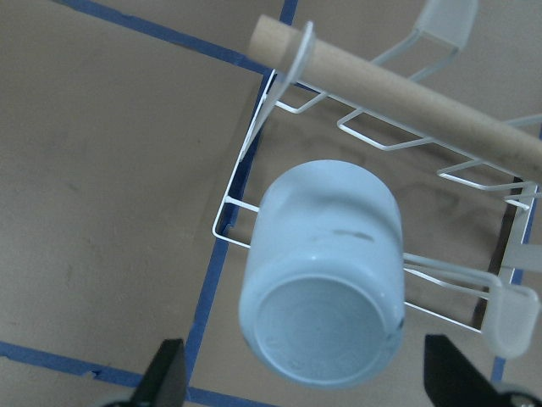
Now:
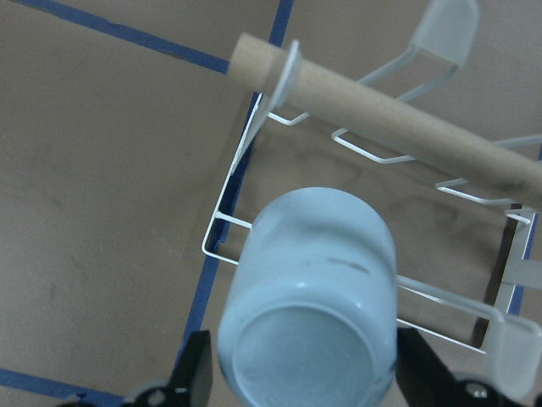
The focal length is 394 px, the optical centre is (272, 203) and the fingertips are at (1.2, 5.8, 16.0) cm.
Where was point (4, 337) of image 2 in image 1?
[23, 315]
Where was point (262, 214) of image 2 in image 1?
[272, 187]
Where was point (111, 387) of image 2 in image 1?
[125, 365]
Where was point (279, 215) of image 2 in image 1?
[291, 187]
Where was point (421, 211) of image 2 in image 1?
[423, 197]
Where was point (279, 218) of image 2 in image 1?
[290, 190]
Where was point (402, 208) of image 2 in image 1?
[405, 194]
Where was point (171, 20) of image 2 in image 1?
[181, 12]
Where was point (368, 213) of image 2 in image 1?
[377, 184]
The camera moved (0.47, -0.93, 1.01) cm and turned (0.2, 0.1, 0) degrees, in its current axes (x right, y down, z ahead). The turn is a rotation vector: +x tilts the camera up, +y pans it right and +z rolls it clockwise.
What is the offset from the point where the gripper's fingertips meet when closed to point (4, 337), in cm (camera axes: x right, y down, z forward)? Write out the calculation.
In image 1: (23, 315)
Lens distortion: small
With the camera's turn undone = (23, 315) rotated by (-0.2, -0.1, 0) degrees = (22, 317)
Disparity in y = 317 − 337 = -20 px
Pixels from centre = 317 − 203 = 114 px
Depth = (focal length × move down − pixels from centre × move ahead) ÷ disparity = (394 × (-0.93) − 114 × 1.01) ÷ (-20) = (-366.42 − 115.14) ÷ (-20) = -481.56 ÷ (-20) = 24.1 cm
Right of the camera = (x − centre x) × depth ÷ focal length = (4 − 272) × 24.1 ÷ 394 = -16.4 cm
Down from the camera = (y − centre y) × depth ÷ focal length = (337 − 203) × 24.1 ÷ 394 = 8.2 cm
From the fingertips = (right, down, depth) − fingertips = (-16.4, 8.2, 24.1) − (1.2, 5.8, 16.0) = (-17.6, 2.4, 8.1) cm
Would the fingertips close on that exact spot? no
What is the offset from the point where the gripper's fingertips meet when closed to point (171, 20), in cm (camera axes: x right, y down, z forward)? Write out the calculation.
In image 1: (181, 12)
Lens distortion: small
With the camera's turn undone = (181, 12) rotated by (-0.2, -0.1, 0) degrees = (180, 14)
Disparity in x = 180 − 171 = 9 px, too small to triangulate
Depth by eye ≈ 27.4 cm
Right of the camera = (x − centre x) × depth ÷ focal length = (171 − 272) × 27.4 ÷ 394 = -7.0 cm
Down from the camera = (y − centre y) × depth ÷ focal length = (20 − 203) × 27.4 ÷ 394 = -12.7 cm
From the fingertips = (right, down, depth) − fingertips = (-7.0, -12.7, 27.4) − (1.2, 5.8, 16.0) = (-8.2, -18.5, 11.4) cm
Would the fingertips close on that exact spot? no
